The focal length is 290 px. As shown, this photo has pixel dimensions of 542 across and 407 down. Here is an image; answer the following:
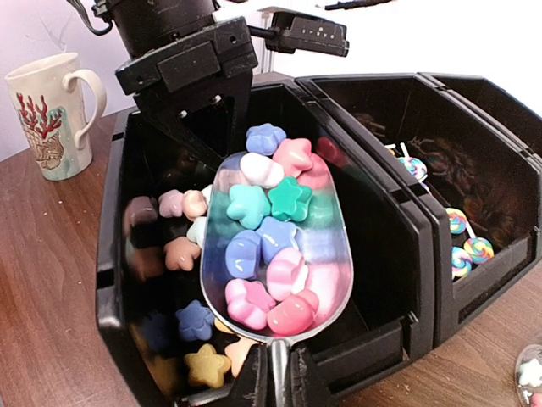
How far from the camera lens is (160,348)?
3.74 inches

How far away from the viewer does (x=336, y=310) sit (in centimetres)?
9.6

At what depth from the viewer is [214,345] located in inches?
5.35

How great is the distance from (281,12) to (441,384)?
0.27 meters

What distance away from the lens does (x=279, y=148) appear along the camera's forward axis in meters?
0.15

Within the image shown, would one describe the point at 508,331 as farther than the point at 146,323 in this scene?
Yes

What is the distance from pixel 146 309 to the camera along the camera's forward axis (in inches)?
3.79

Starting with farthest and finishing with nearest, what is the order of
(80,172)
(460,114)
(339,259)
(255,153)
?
1. (80,172)
2. (460,114)
3. (255,153)
4. (339,259)

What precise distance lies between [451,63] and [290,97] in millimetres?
470

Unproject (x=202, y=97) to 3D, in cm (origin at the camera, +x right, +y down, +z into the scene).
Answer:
(-4.0, -5.7, 14.8)

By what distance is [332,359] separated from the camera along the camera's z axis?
0.307 feet

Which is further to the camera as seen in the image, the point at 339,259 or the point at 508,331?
the point at 508,331

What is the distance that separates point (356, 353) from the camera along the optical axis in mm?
97

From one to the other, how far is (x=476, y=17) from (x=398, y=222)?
543 mm

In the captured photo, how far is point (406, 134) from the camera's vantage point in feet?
0.79

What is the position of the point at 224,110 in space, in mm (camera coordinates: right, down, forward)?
(-31, -56, 169)

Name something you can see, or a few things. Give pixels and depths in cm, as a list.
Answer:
- metal scoop (326, 255): 11.9 cm

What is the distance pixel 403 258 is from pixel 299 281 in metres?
0.04
